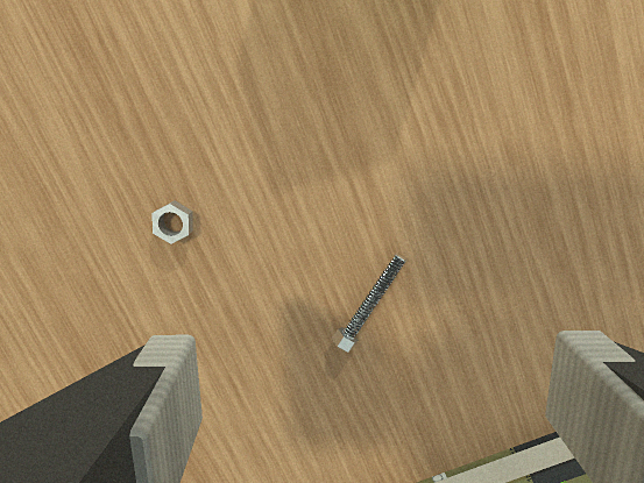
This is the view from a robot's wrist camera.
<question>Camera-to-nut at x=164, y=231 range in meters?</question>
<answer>0.129 m</answer>
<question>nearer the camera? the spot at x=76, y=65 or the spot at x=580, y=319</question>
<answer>the spot at x=76, y=65</answer>
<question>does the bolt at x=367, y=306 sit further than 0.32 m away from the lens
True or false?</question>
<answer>false</answer>
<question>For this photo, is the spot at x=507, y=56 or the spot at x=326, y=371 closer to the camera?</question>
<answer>the spot at x=507, y=56</answer>
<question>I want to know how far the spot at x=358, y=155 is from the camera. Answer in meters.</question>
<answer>0.128 m</answer>
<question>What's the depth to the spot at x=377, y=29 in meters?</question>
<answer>0.119 m</answer>
